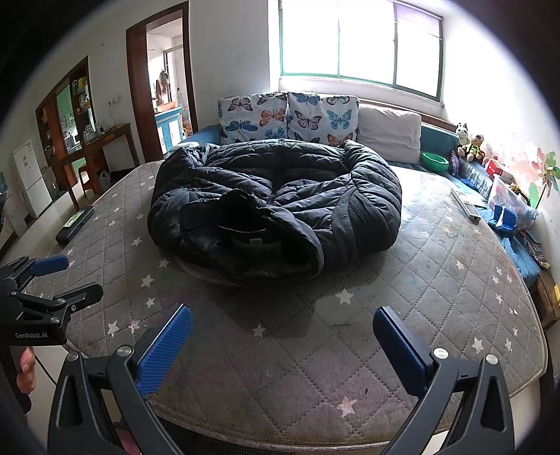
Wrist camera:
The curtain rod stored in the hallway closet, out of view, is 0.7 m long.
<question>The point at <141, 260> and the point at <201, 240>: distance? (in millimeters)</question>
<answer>177 millimeters</answer>
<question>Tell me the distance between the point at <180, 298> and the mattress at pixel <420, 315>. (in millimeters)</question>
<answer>324 millimeters</answer>
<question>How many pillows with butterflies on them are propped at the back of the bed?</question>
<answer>There are two butterfly pillows.</answer>
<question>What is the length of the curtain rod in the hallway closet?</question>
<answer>The curtain rod is 0.7 m long.</answer>
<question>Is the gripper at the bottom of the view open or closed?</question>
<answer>Open</answer>
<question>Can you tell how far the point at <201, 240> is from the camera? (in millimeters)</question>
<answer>240 millimeters</answer>
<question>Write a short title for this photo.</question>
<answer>Black puffer jacket on a bed</answer>
